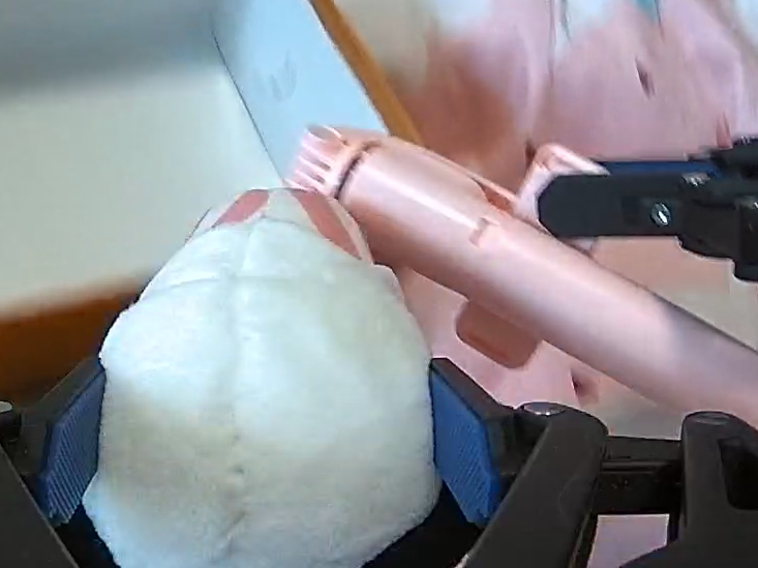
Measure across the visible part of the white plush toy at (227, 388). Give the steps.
True size ≈ 5.6 cm
Edges: (105, 388), (428, 388)
Size in pixels = 428 − 105 = 323 px
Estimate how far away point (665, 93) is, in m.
0.440
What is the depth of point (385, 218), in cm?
24.3
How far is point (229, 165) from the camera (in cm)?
44.4
